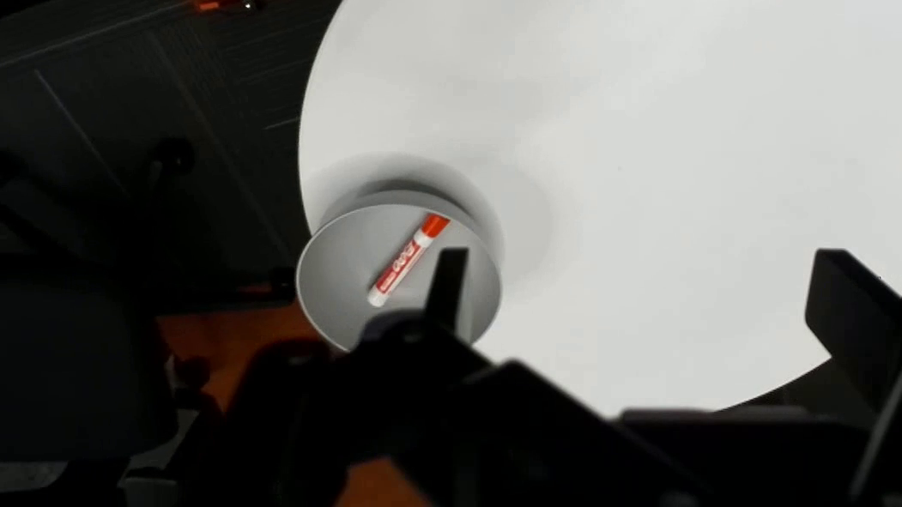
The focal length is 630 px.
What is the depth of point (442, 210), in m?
0.519
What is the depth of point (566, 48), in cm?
50.8
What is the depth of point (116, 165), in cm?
134.4
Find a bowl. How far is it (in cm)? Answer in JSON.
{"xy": [335, 277], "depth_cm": 55.4}
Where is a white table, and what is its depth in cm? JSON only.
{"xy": [652, 148], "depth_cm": 56.2}
